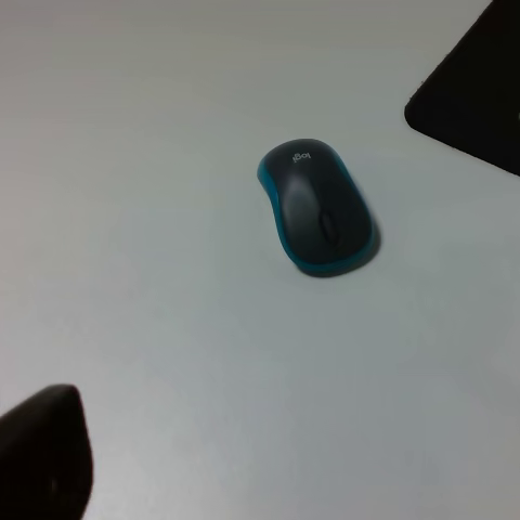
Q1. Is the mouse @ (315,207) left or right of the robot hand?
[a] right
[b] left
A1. b

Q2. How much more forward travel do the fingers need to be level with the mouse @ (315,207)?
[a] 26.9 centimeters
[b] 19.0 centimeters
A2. a

